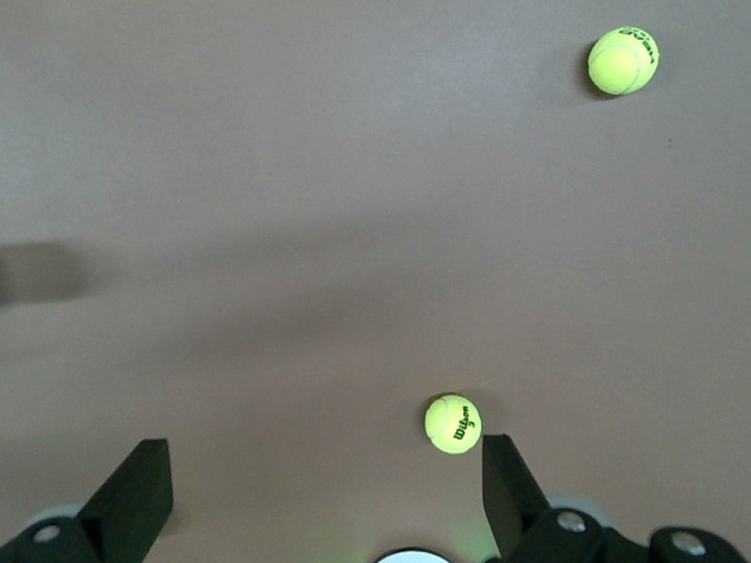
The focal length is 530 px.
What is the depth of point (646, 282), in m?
0.636
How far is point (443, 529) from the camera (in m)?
0.726
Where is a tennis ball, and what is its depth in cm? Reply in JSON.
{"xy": [625, 56], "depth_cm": 53.5}
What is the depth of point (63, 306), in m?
0.681
